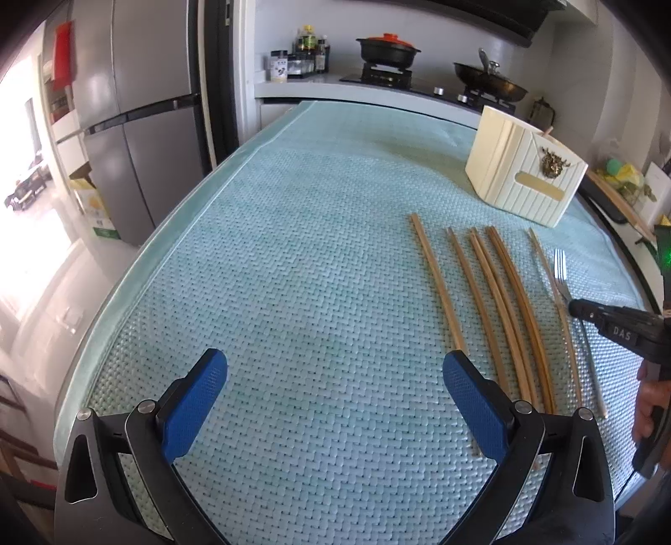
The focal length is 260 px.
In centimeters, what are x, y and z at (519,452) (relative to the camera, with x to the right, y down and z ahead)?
(4.8, 4.5, 4.2)

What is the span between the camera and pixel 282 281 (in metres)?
0.195

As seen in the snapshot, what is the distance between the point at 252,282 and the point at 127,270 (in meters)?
0.134

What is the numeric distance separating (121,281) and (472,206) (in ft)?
1.330

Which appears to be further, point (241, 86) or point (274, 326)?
point (241, 86)

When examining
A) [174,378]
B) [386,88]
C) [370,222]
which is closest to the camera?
[174,378]

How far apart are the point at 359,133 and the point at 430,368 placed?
43.0 cm

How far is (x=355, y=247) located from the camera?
22.6cm

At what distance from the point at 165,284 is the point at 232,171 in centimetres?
19.8

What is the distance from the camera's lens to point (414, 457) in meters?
0.114

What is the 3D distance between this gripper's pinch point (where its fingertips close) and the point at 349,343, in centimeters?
3.6

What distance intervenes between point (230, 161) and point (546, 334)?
0.436 meters

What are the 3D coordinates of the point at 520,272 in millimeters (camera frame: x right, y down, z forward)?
(195, -5, 220)

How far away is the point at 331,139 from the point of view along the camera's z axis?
0.397m

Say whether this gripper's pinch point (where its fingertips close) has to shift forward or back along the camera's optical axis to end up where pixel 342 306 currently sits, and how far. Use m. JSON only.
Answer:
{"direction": "forward", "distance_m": 0.053}

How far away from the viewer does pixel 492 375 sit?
0.149 meters

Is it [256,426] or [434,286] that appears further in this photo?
[434,286]

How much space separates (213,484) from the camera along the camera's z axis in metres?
0.095

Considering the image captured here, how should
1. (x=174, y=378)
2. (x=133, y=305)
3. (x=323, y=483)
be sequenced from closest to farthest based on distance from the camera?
(x=323, y=483), (x=174, y=378), (x=133, y=305)

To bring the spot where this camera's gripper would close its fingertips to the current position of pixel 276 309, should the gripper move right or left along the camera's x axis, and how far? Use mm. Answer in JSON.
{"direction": "left", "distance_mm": 40}

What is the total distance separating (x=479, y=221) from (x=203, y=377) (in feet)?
1.039

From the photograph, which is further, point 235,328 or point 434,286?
point 434,286

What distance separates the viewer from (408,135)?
0.462m

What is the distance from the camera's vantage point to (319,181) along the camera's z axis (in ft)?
0.985

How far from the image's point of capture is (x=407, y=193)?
0.296m

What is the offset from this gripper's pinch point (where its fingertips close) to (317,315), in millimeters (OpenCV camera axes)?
(-11, -9, 46)

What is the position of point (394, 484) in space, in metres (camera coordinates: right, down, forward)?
(0.033, 0.112, 0.104)
